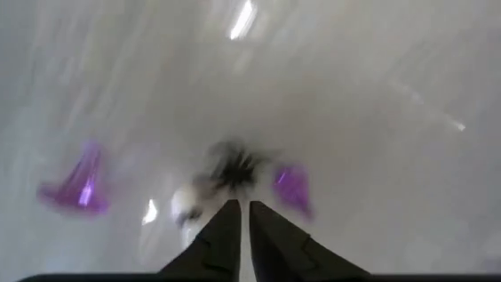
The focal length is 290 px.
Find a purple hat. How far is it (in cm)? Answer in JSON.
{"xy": [78, 185], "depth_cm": 10.9}
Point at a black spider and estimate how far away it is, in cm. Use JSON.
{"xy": [234, 166], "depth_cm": 11.6}
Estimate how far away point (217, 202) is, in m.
0.123
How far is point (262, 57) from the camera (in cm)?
9.9
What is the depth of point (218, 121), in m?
0.107
